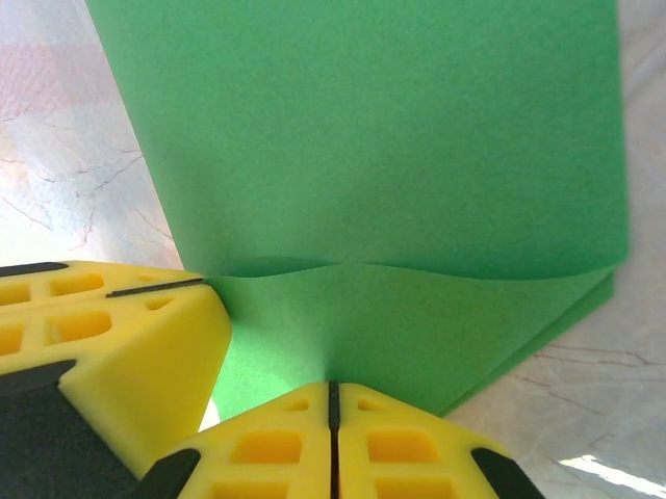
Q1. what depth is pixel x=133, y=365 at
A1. 2.7 inches

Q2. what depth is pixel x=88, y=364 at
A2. 2.5 inches

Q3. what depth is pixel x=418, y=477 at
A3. 2.3 inches

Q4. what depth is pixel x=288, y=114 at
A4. 3.0 inches

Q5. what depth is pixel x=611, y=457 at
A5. 2.6 inches

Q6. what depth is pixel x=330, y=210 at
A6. 3.1 inches

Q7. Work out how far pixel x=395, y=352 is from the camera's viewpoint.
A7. 3.2 inches

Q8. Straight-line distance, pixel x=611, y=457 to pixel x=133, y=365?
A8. 3.2 inches

